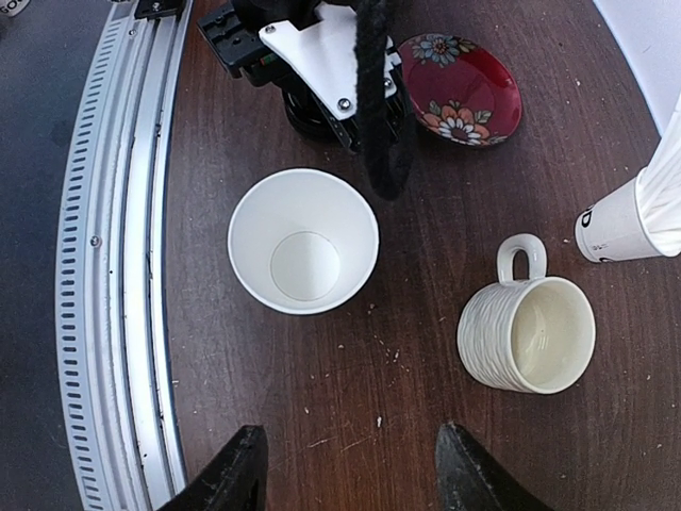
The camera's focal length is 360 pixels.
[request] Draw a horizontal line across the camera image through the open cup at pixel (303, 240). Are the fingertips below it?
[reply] yes
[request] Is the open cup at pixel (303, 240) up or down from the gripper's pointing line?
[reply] down
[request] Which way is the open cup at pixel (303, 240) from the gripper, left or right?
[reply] left
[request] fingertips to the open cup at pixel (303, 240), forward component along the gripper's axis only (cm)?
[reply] 22.9
